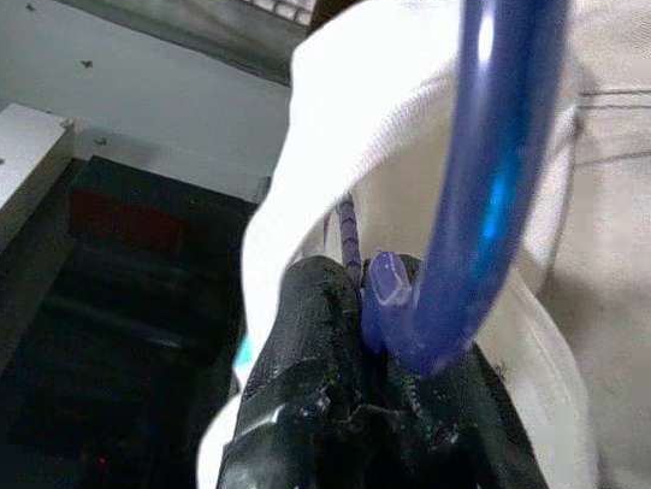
quick q: the surface at (355, 349) under 3.5 cm from the cam? Answer: No
How far back from the lens is the surface at (555, 68), in centimeters? Answer: 5.4 cm
Tell me the distance between the surface at (331, 341) and the surface at (353, 334). [centimeters] Answer: 0.5 cm
Please report the distance between the lens and the surface at (353, 334). [centimeters] Answer: 7.0 cm
what is distance of the surface at (331, 341) to the camera
[centimeters] Answer: 6.6 cm
Depth of the surface at (519, 54) from the viewer, in centimeters? Answer: 5.3 cm
Checking: how far is the surface at (519, 54) from the surface at (555, 68), in centimeters? Answer: 0.4 cm
